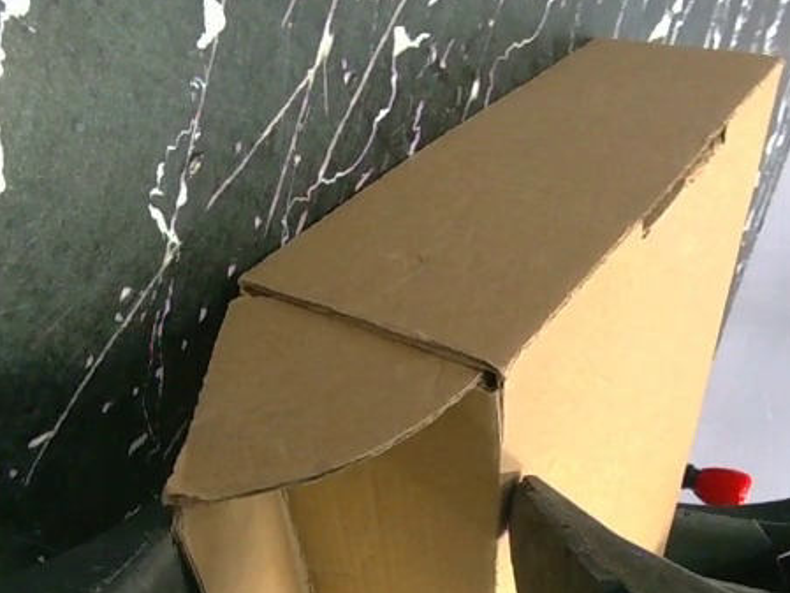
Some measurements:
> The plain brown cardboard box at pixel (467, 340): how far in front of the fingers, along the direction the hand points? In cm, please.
0.6 cm
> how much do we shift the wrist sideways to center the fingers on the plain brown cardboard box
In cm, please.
right: 1.7 cm
